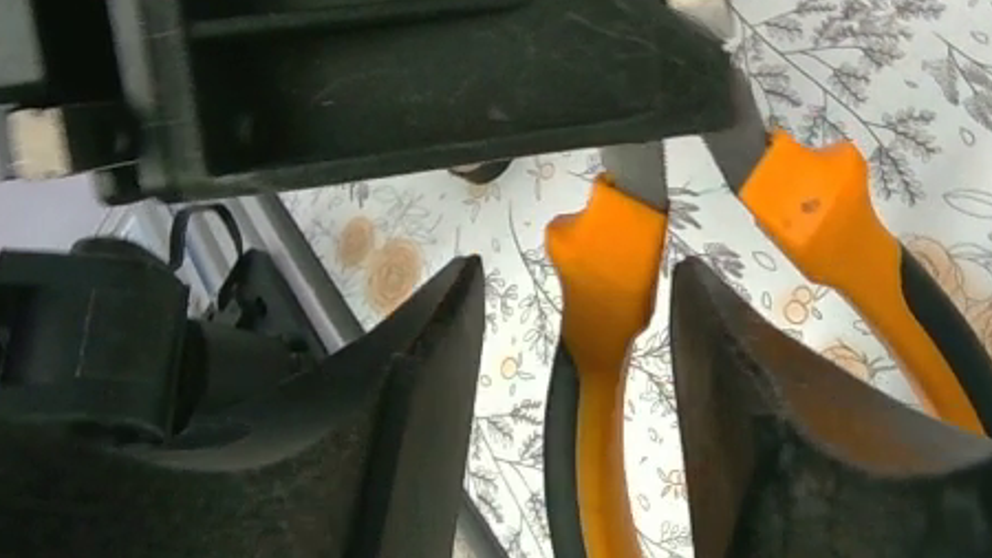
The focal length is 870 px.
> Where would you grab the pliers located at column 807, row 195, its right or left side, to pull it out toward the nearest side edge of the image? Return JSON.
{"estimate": "right"}
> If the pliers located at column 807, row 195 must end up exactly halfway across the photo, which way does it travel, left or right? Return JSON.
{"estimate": "left"}
